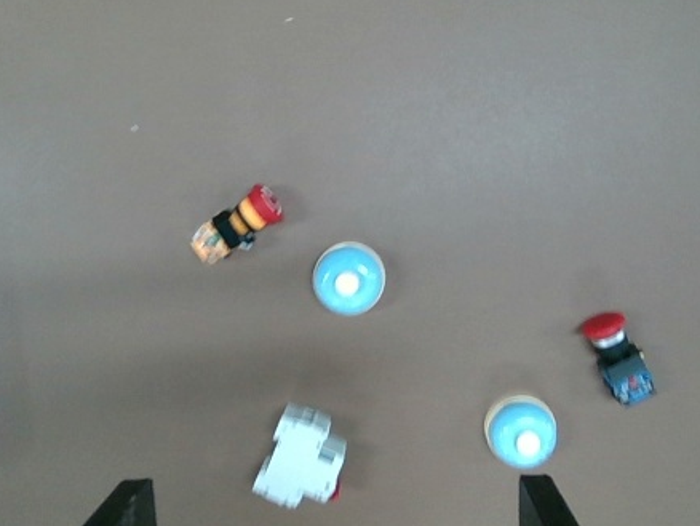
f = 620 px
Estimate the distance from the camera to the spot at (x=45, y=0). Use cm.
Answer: 54.7
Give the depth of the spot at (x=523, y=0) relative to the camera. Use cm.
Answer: 51.8
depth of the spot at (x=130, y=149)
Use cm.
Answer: 55.9
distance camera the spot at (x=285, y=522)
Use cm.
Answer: 59.4
